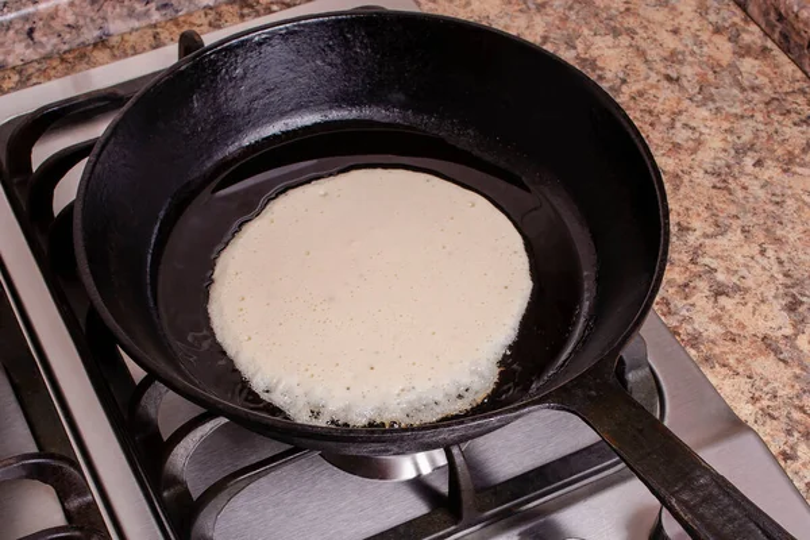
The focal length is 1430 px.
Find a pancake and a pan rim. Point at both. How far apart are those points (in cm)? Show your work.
Pancake: pixel (370, 299), depth ≈ 72.3 cm
Pan rim: pixel (353, 432), depth ≈ 58.5 cm
Gap in the image plane ≈ 5.2 cm
Depth gap = 72.3 − 58.5 = 13.8 cm
Straight-line distance = √(gap in the image plane² + depth gap²) = √(5.2² + 13.8²) = 14.7 cm
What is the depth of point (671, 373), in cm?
71.0
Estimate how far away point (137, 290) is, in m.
0.719
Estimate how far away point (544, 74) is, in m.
0.765
